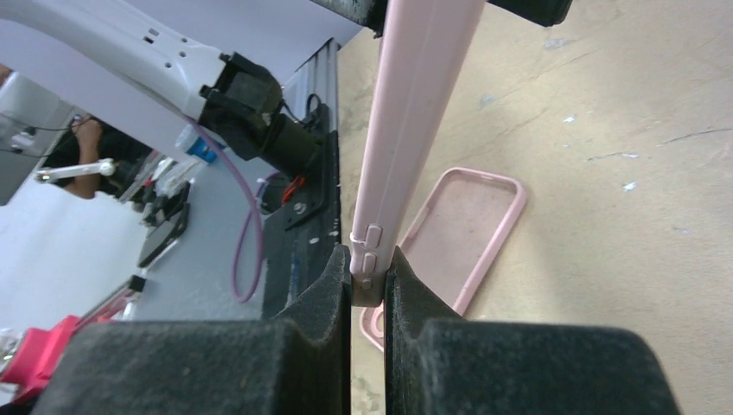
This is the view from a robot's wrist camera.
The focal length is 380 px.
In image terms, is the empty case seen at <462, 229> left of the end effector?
No
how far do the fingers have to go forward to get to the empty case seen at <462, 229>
Around 8.4 centimeters
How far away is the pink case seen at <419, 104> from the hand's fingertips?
Around 8.9 centimeters
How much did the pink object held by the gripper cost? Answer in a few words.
Can't tell from the photo
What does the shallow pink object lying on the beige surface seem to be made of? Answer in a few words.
Plastic or silicone
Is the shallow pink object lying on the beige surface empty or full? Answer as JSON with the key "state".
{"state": "empty"}
